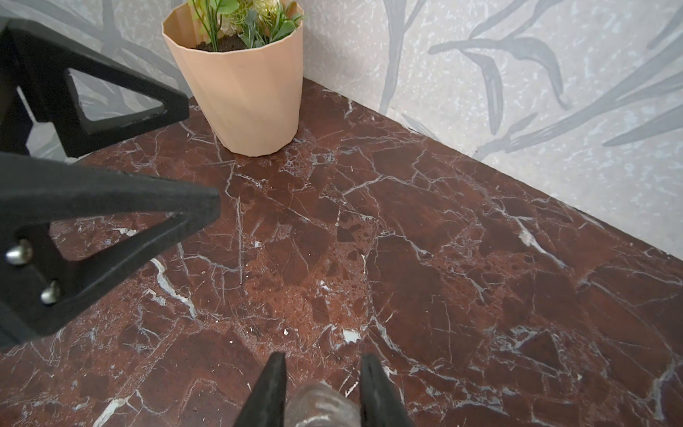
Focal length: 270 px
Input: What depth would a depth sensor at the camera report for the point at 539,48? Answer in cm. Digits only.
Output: 38.5
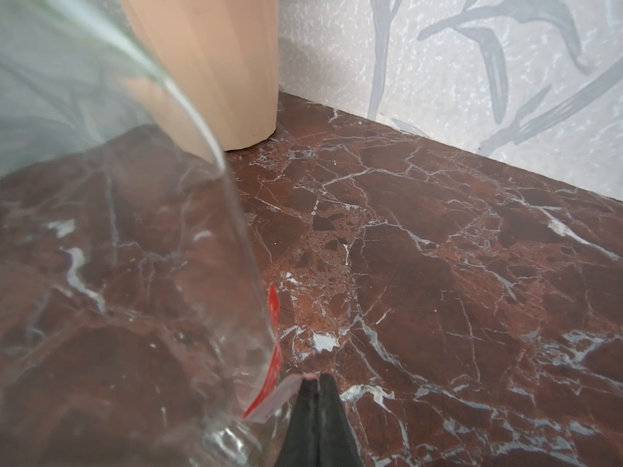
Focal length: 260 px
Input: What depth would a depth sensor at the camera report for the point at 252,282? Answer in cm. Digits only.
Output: 25.1
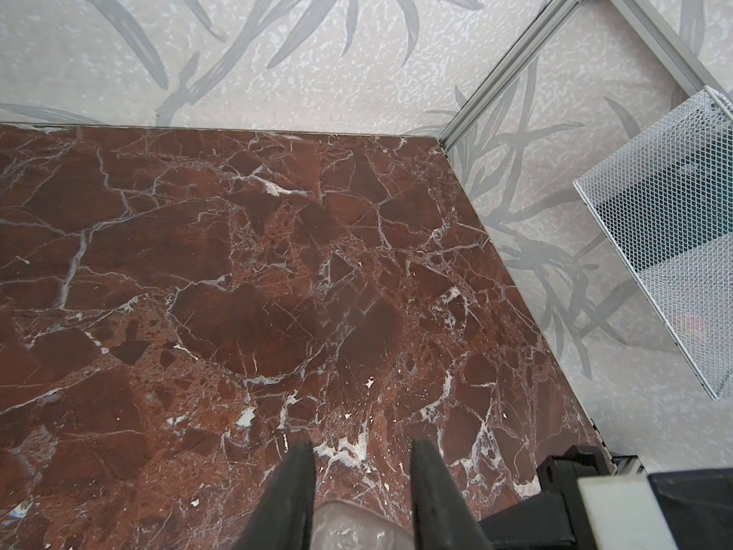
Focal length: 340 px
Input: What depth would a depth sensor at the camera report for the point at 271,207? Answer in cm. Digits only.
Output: 48.8
